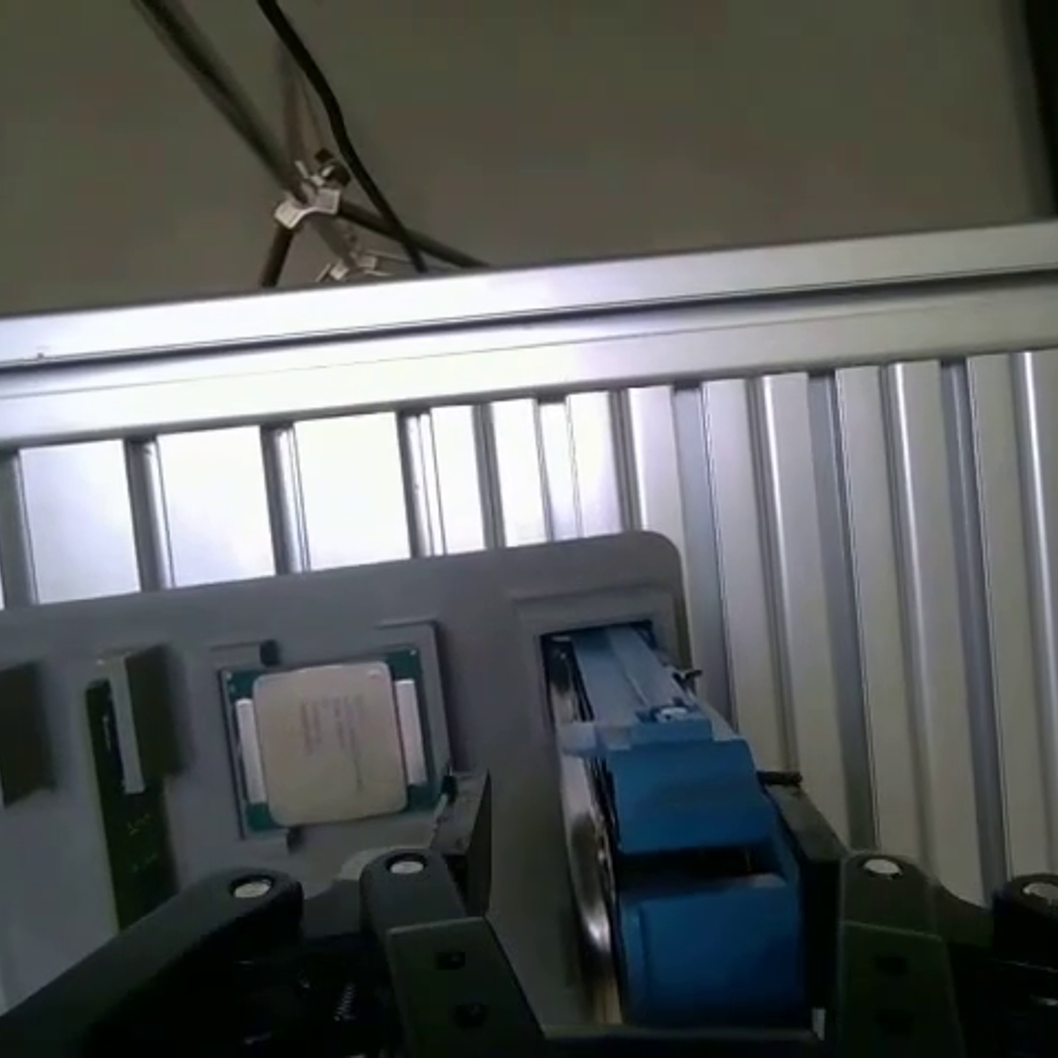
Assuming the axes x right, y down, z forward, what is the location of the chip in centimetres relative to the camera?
(-5.9, 5.3, 23.4)
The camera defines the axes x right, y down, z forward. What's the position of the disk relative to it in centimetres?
(1.7, 3.6, 11.9)
